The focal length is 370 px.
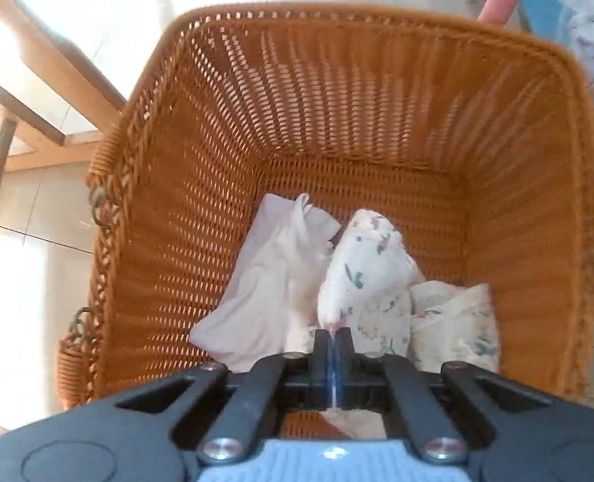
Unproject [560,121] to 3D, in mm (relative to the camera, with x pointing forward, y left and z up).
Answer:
(208, -183, 87)

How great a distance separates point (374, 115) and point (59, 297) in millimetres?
397

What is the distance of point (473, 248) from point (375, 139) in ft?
0.442

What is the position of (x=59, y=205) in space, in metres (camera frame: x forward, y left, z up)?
(0.408, 0.303, 0.046)

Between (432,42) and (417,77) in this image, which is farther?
(417,77)

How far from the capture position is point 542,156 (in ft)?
0.762

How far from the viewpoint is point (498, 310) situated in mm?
269

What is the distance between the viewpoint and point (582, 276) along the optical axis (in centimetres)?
17.7

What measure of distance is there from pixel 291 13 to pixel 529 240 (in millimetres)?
233

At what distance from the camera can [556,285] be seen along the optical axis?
204 millimetres

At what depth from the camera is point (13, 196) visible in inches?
16.61

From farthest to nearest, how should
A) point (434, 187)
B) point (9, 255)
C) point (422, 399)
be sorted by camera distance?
point (9, 255)
point (434, 187)
point (422, 399)

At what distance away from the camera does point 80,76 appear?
22.3 cm

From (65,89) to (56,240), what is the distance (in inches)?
9.05

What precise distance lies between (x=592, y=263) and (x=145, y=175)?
266 millimetres

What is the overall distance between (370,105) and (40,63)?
254mm

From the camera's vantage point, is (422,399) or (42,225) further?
(42,225)

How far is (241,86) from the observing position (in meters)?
0.260

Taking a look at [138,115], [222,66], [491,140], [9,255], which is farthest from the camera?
[9,255]

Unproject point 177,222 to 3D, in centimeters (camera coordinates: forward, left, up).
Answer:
(24.0, 7.9, 1.3)

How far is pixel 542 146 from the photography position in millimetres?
232

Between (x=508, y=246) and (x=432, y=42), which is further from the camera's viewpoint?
(x=508, y=246)

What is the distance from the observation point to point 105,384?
17.3 centimetres
